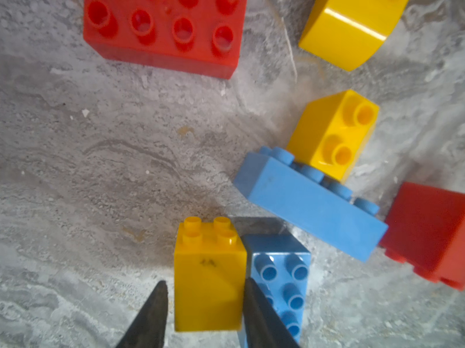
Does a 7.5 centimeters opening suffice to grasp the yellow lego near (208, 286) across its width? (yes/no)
Yes

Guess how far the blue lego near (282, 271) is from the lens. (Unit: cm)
10.3 centimeters

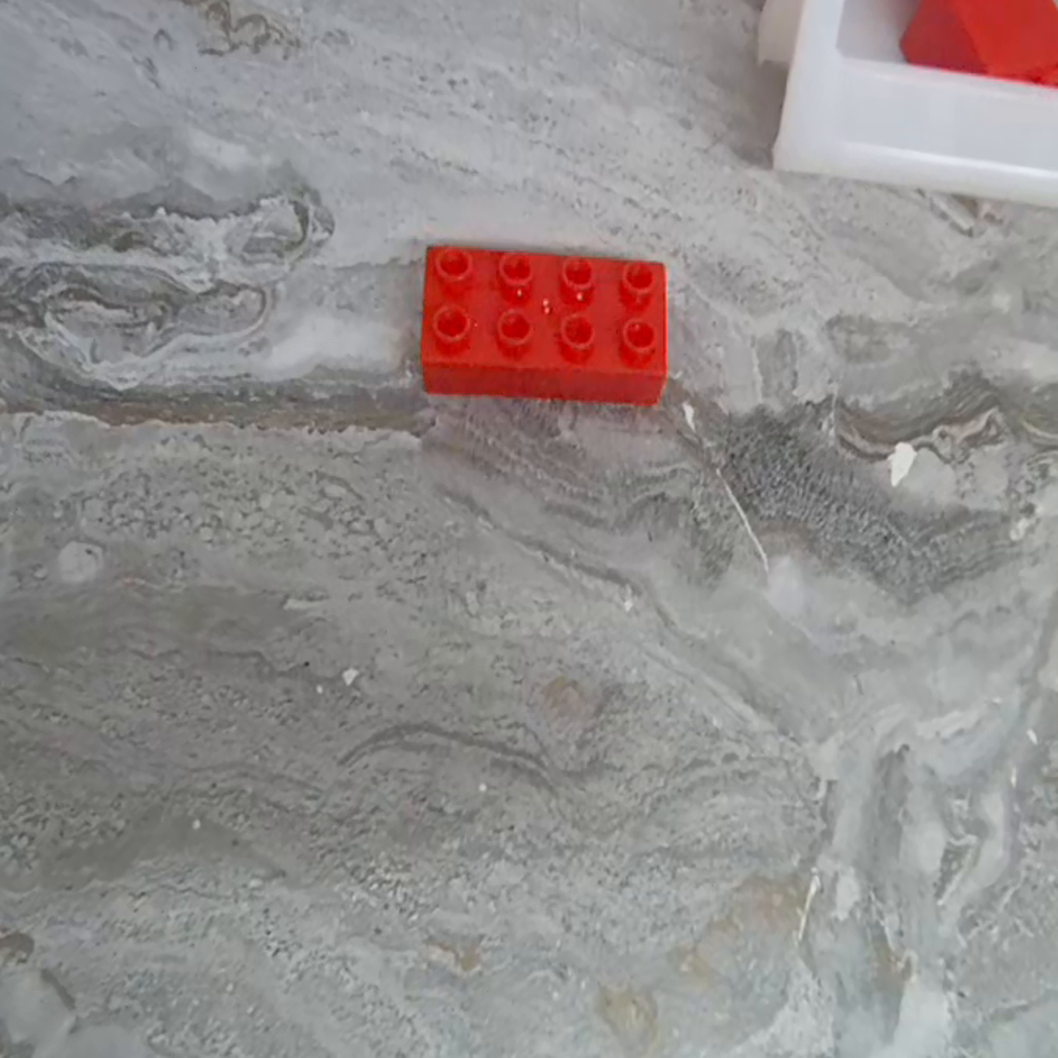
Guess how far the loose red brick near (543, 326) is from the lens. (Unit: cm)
27.5 centimeters

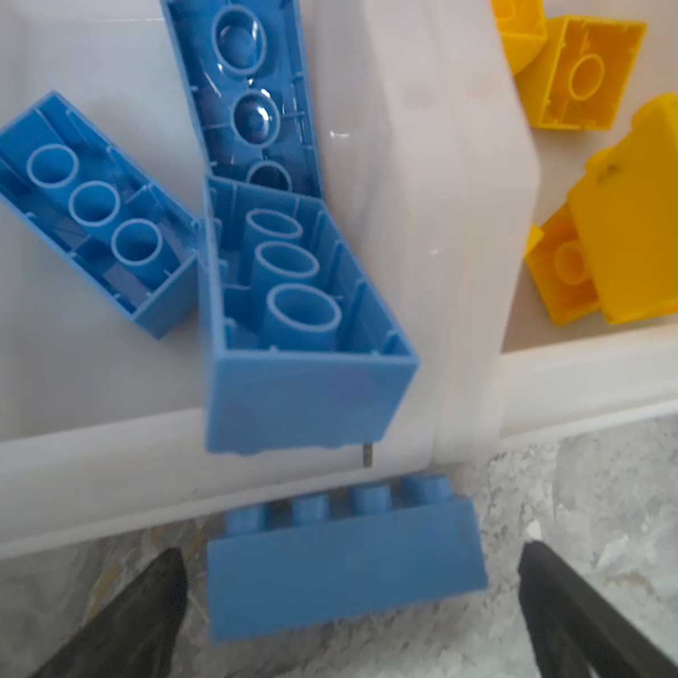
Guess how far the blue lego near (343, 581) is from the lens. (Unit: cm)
8.6 centimeters

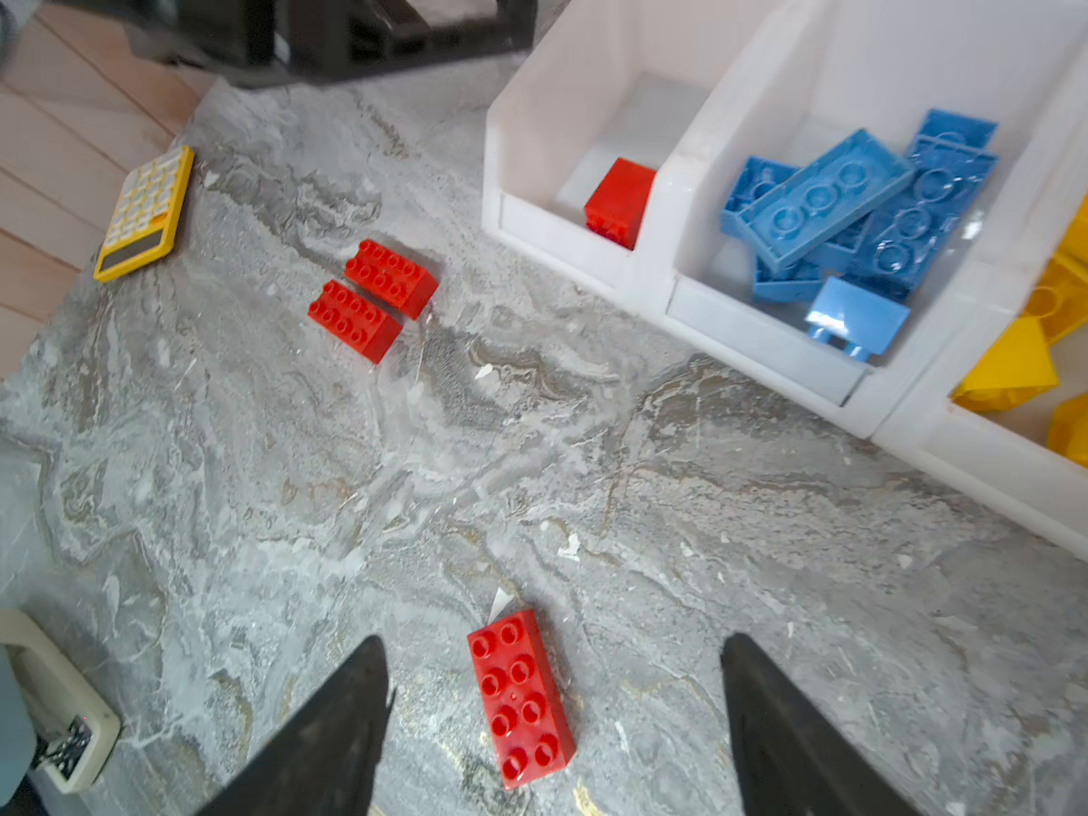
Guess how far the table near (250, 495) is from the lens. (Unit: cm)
31.9 centimeters

